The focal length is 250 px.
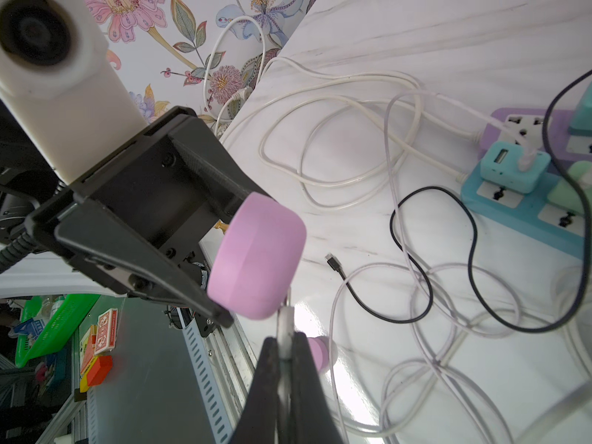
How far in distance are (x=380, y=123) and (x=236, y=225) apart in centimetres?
36.2

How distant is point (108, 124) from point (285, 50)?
56.1 cm

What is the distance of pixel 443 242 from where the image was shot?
0.993 ft

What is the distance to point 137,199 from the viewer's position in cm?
11.9

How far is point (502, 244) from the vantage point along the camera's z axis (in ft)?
0.908

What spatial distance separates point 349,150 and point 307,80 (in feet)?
0.638

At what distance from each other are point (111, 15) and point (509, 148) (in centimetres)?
64.3

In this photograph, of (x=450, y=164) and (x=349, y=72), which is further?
(x=349, y=72)

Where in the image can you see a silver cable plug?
(285,318)

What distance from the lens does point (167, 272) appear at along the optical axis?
89mm

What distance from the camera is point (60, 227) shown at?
0.304ft

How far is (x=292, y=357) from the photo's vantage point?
8.4 cm

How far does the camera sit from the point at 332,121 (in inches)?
17.09

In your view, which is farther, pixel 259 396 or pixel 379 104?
pixel 379 104

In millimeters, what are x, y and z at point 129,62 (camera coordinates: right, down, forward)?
(-348, -311, 479)

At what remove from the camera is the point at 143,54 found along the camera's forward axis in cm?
48.5

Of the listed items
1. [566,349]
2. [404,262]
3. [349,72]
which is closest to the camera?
[566,349]

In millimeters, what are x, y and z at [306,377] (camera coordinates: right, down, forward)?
(3, 43, 75)
